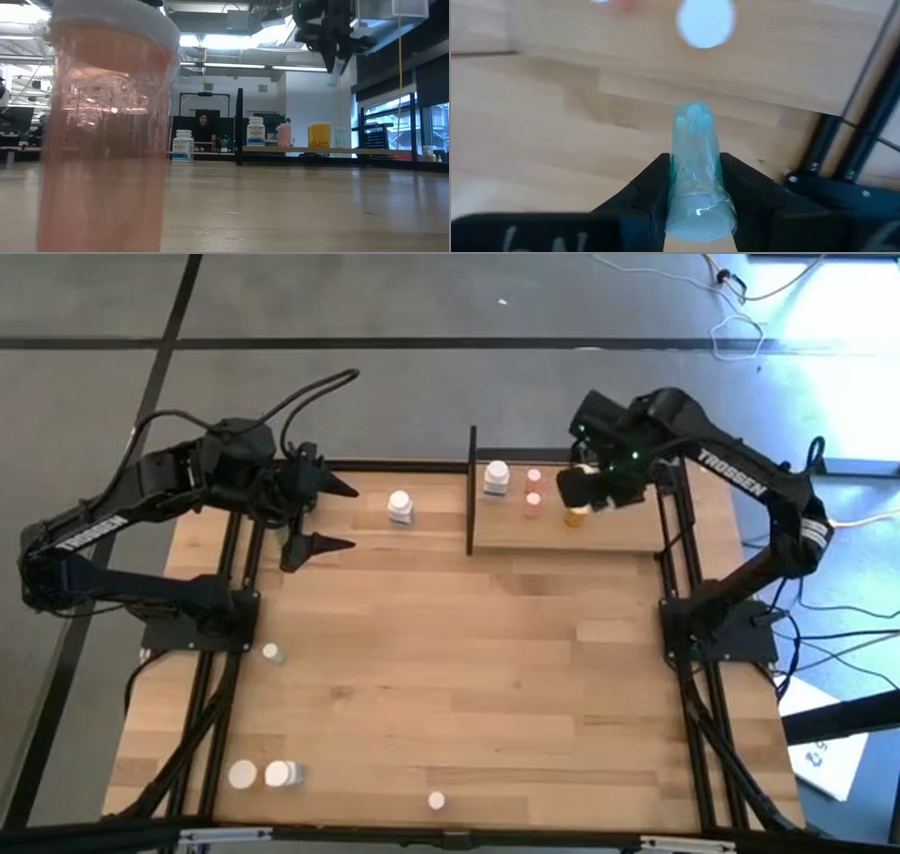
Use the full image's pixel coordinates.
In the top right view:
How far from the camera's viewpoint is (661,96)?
12.51 inches

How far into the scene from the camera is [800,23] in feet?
0.768

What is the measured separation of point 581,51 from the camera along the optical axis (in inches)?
10.35

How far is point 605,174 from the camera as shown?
1.210 feet

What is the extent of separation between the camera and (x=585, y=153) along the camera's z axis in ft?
1.178

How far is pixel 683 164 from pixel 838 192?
329mm

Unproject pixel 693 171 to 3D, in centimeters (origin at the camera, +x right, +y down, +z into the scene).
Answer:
(0.7, 1.8, 8.9)

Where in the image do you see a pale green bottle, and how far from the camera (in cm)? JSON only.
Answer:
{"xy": [695, 168], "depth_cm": 9.0}

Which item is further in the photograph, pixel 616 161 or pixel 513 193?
pixel 513 193

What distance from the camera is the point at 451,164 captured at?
15.24 inches

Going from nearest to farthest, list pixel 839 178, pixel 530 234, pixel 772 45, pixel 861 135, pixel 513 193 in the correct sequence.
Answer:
pixel 530 234 < pixel 772 45 < pixel 861 135 < pixel 839 178 < pixel 513 193

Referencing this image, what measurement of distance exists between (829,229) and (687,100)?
0.923ft

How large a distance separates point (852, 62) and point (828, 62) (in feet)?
0.082

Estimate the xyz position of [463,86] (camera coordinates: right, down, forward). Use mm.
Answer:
(-318, -57, 338)

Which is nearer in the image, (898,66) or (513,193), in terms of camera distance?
(898,66)

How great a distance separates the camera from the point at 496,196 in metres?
0.403

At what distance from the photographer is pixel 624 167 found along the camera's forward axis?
0.362 m

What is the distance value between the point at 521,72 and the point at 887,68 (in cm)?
47.6
